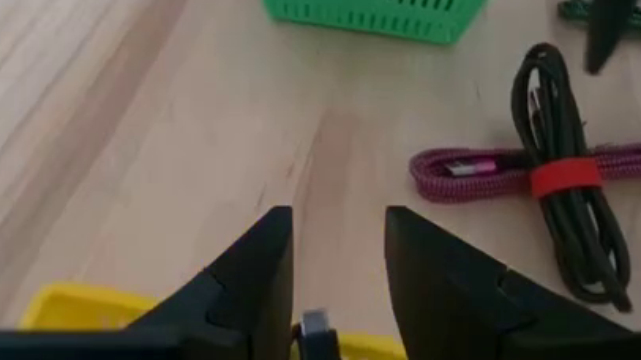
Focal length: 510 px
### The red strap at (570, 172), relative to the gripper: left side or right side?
right

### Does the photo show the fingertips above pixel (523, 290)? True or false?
true

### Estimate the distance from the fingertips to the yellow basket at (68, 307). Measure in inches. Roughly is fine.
~4 inches

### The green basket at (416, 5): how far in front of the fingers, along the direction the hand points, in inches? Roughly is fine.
~9 inches

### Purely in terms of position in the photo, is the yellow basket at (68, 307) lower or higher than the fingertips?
lower

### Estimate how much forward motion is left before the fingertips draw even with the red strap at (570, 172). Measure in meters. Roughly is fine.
~0.12 meters

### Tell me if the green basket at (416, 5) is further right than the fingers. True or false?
true

